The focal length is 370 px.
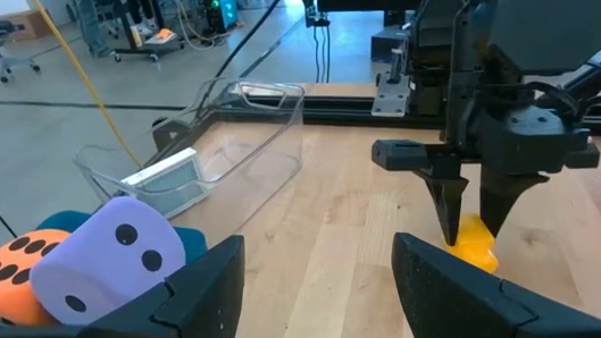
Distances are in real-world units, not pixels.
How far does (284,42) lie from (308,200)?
12.338 ft

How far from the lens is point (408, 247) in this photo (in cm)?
9.5

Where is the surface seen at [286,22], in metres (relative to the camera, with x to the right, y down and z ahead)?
(-0.174, -1.796, 4.551)

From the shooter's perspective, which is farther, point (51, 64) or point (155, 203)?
point (51, 64)

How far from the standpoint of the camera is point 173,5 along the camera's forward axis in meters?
4.38

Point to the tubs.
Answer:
[247,144]

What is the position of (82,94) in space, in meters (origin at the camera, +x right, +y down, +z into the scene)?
(-2.085, -0.711, 3.418)

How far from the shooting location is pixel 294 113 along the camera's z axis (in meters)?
0.45

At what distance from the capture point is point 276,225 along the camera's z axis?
42.0 cm

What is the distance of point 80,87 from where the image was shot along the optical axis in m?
3.58

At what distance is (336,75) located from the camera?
10.030ft

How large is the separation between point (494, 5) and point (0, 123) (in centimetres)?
393.2

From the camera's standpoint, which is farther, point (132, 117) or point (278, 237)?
point (132, 117)

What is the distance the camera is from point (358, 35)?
3943mm

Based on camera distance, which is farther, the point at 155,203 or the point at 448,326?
the point at 155,203

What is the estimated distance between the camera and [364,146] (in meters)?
0.54

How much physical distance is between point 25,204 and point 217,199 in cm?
211.1

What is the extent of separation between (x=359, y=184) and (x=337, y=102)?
0.708ft
